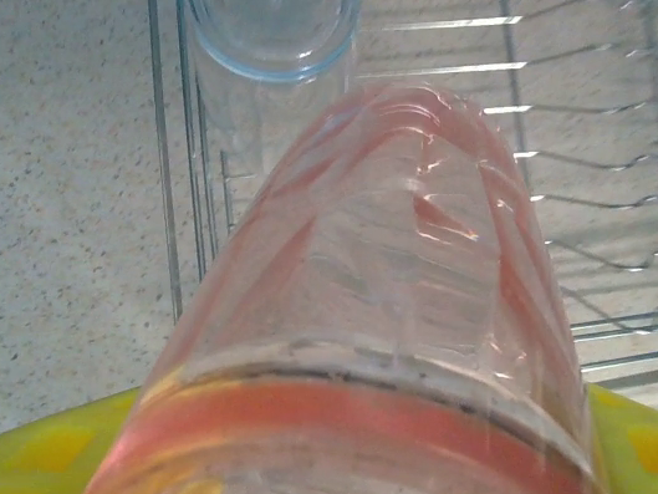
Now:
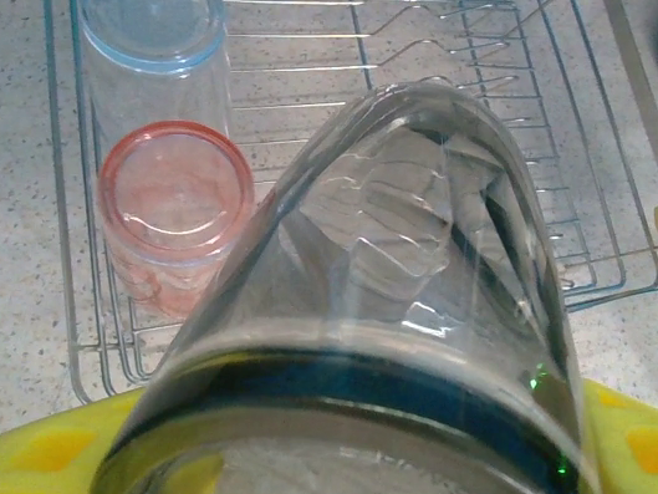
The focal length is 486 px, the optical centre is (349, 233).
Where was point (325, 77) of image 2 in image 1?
[453, 30]
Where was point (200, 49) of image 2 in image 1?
[329, 50]
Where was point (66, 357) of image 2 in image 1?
[169, 332]
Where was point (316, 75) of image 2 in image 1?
[443, 27]
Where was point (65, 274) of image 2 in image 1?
[168, 248]
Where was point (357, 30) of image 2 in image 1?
out of view
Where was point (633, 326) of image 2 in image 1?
out of view
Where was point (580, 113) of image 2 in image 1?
out of view
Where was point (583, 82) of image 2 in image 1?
out of view
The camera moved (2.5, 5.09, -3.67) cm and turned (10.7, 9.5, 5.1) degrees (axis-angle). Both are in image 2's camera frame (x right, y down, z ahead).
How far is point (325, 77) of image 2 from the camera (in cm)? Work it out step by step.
Same point in image 1: (453, 30)
Lens distortion: small
With the camera's turn undone = (453, 30) rotated by (-10.7, -9.5, -5.1) degrees = (354, 128)
Parallax in y = 128 − 77 = 51 px
Pixels from centre = 128 − 233 = -105 px
Depth = (focal length × move down − pixels from centre × move ahead) ÷ parallax = (486 × 5.09 − (-105) × (-3.67)) ÷ 51 = (2473.74 − 385.35) ÷ 51 = 2088.39 ÷ 51 = 40.9 cm
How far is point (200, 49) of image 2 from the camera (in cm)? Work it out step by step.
Same point in image 1: (329, 50)
Lens distortion: small
With the camera's turn undone = (329, 50) rotated by (-10.7, -9.5, -5.1) degrees = (238, 151)
Parallax in y = 151 − 49 = 102 px
Pixels from centre = 151 − 233 = -82 px
Depth = (focal length × move down − pixels from centre × move ahead) ÷ parallax = (486 × 5.09 − (-82) × (-3.67)) ÷ 102 = (2473.74 − 300.94) ÷ 102 = 2172.8 ÷ 102 = 21.3 cm
